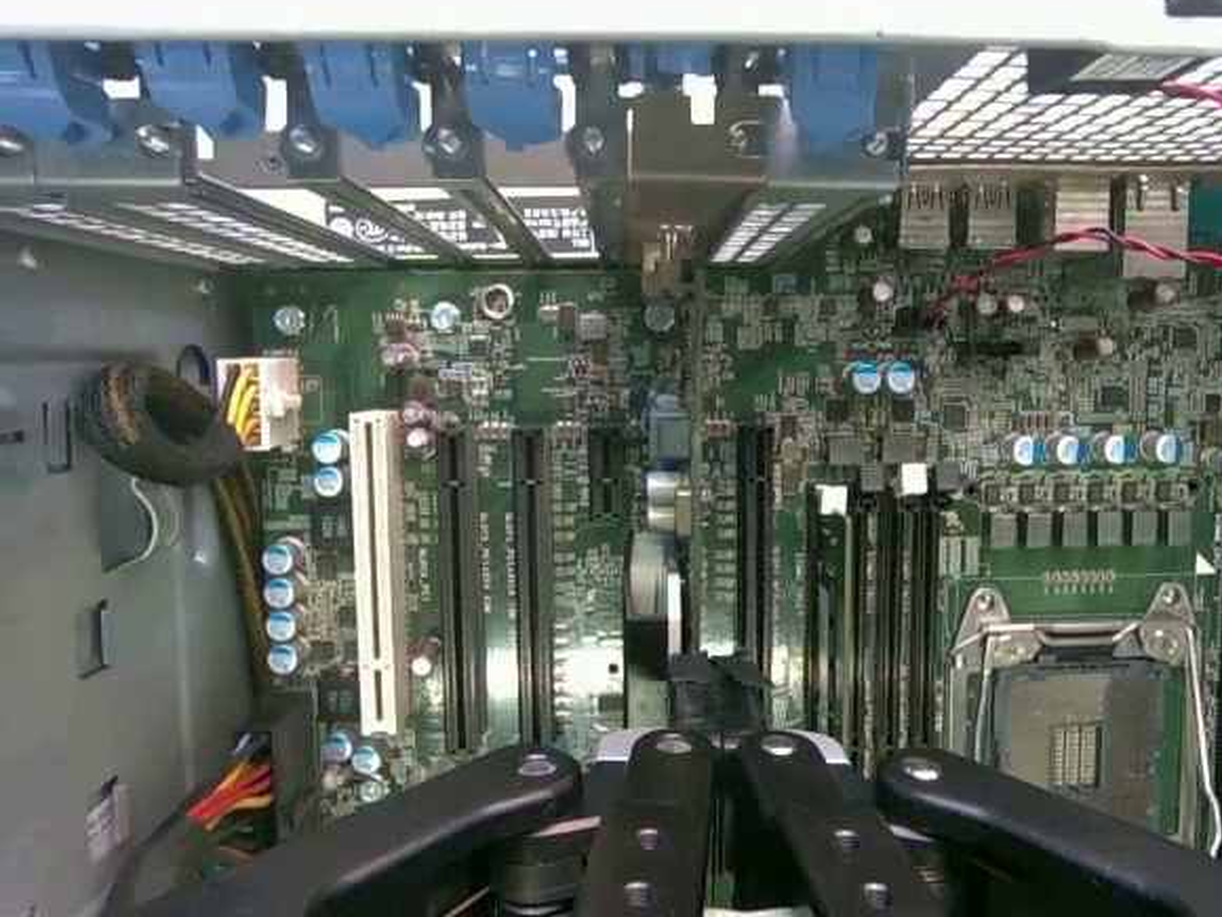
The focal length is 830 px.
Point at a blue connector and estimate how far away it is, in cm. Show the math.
Pixel: (363, 93)
Edge pixels: (312, 95), (416, 95)
Size in pixels = 416 − 312 = 104 px
Actual size ≈ 1.3 cm
Distance = focal length × actual size / size in pixels = 830 × 1.3 / 104 = 10.4 cm
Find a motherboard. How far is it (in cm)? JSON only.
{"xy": [972, 515], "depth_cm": 23.5}
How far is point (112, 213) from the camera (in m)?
0.14
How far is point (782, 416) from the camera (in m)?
0.23
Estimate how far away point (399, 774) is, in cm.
23.1
